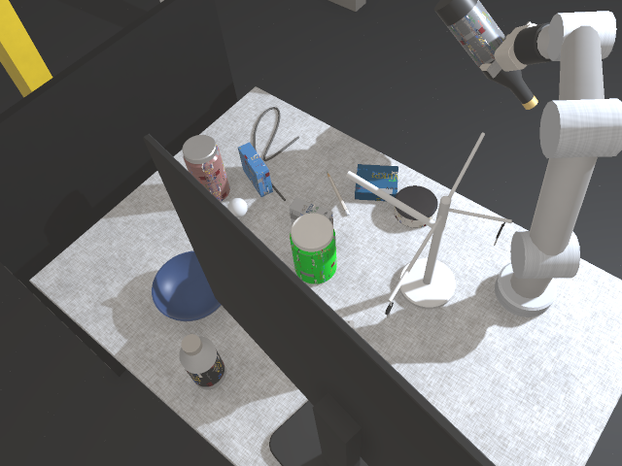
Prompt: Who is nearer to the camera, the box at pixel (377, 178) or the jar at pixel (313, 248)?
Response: the jar

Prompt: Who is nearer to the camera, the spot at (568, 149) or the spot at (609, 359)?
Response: the spot at (568, 149)

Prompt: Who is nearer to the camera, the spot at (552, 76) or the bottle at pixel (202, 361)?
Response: the bottle at pixel (202, 361)

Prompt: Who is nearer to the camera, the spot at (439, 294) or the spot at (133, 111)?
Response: the spot at (439, 294)

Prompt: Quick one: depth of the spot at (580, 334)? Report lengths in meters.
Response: approx. 0.962 metres

